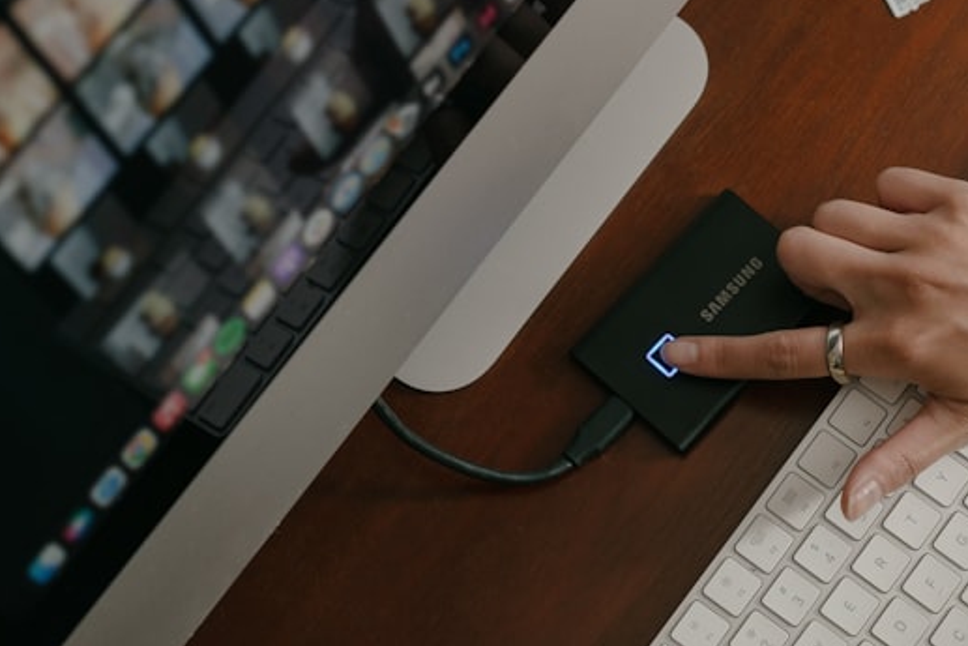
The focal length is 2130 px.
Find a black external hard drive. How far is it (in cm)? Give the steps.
Pixel: (693, 304)
Edge pixels: (628, 403), (768, 221)
Span in the image = sqrt((768 - 628)**2 + (403 - 221)**2) = 230 px
True span ~ 8.4 cm
Distance = focal length * true span / span in the image = 2130 * 8.4 / 230 = 77.8 cm
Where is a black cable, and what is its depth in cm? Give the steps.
Pixel: (570, 461)
Edge pixels: (392, 433), (631, 424)
Span in the image = sqrt((631 - 392)**2 + (433 - 424)**2) = 239 px
True span ~ 8.6 cm
Distance = focal length * true span / span in the image = 2130 * 8.6 / 239 = 76.6 cm
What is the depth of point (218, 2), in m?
0.573
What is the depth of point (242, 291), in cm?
62.8
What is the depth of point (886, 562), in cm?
74.1
